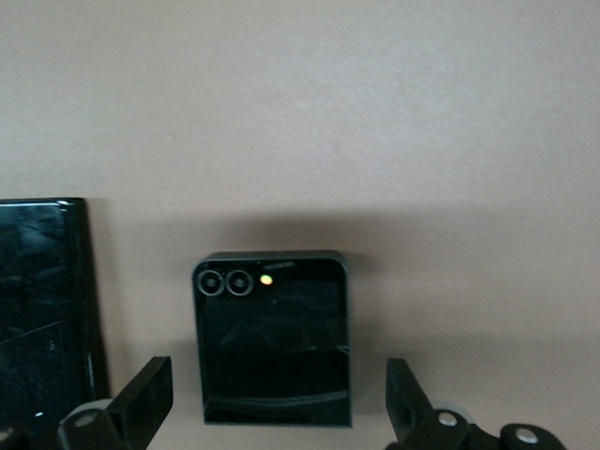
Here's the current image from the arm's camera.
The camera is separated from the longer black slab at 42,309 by 17.9cm.
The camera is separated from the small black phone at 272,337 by 16.0cm.
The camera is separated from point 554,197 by 15.7cm.
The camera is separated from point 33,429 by 19.0cm.
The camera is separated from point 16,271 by 17.7cm.
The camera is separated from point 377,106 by 15.9cm.
